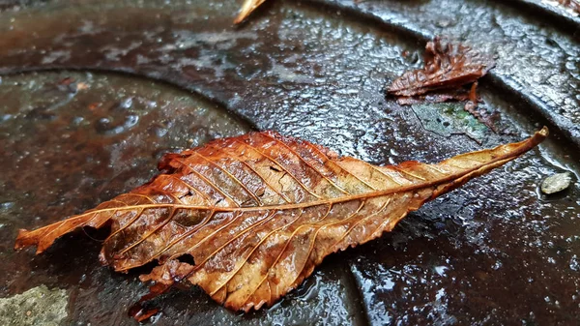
what length is the reddish leaf fragment at (263, 214)
(A) 13.5 cm
(B) 7.0 cm
A
width check, the reddish leaf fragment at (263, 214) vs 9.6 cm: is it wider
(A) No
(B) Yes
A
